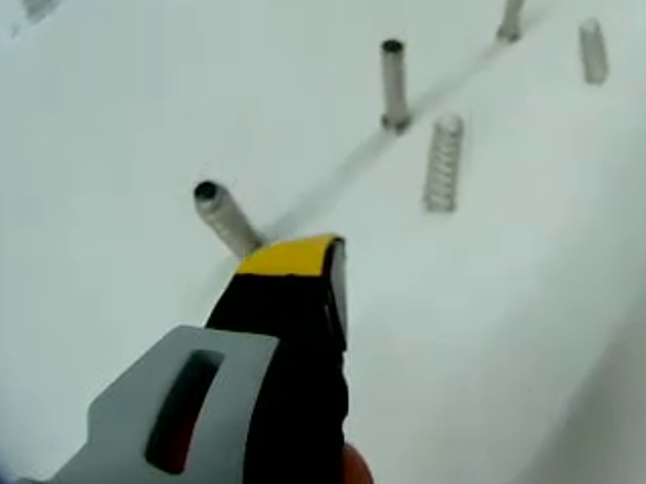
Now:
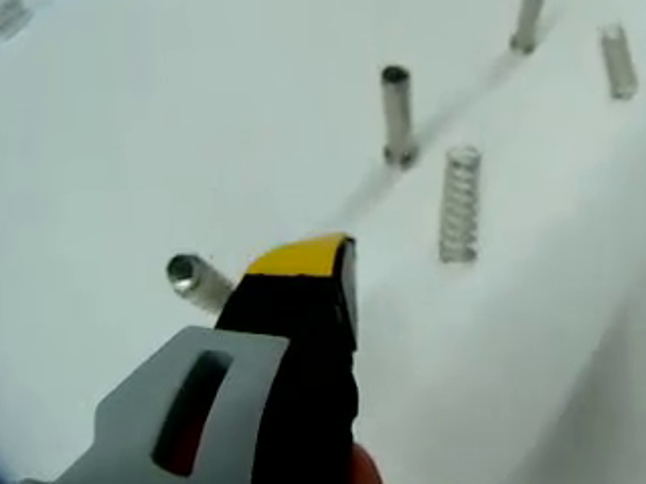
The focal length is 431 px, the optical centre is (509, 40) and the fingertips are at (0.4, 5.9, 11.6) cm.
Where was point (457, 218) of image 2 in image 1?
[441, 176]
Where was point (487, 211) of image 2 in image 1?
[468, 172]
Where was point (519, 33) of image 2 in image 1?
[505, 23]
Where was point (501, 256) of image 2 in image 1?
[478, 210]
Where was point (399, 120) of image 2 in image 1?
[395, 88]
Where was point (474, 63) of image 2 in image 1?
[466, 50]
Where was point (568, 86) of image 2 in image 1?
[548, 71]
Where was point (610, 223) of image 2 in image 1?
[578, 190]
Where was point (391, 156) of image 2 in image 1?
[388, 123]
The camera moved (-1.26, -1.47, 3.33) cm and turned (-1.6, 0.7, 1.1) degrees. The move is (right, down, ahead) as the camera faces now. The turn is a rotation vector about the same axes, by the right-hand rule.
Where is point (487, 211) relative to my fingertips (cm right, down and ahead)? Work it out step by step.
In image 1: (468, 172)
Lens distortion: too large to triangulate
Depth ≈ 18.3 cm
Right of the camera ≈ -1.0 cm
Down from the camera ≈ 7.7 cm
From the fingertips = (right, down, depth) − fingertips = (-1.0, 7.7, 18.3) − (0.4, 5.9, 11.6) = (-1.4, 1.8, 6.7) cm
Between the fingers? no
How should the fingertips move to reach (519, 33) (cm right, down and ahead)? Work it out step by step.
In image 1: (505, 23)
Lens distortion: small
Without the rotation = (505, 23) rotated by (1.6, -0.7, -1.1) degrees = (499, 11)
Parallax in y = 11 − 33 = -22 px
Pixels from centre = 11 − 40 = -29 px
Depth = (focal length × move down − pixels from centre × move ahead) / parallax = (431 × (-1.47) − (-29) × 3.33) / (-22) = (-633.57 − (-96.57)) / (-22) = -537 / (-22) = 24.4 cm
Right of the camera = (x − centre x) × depth / focal length = (519 − 509) × 24.4 / 431 = 0.6 cm
Down from the camera = (y − centre y) × depth / focal length = (33 − 40) × 24.4 / 431 = -0.4 cm
From the fingertips = (right, down, depth) − fingertips = (0.6, -0.4, 24.4) − (0.4, 5.9, 11.6) = (0.2, -6.3, 12.8) cm
Between the fingers? no
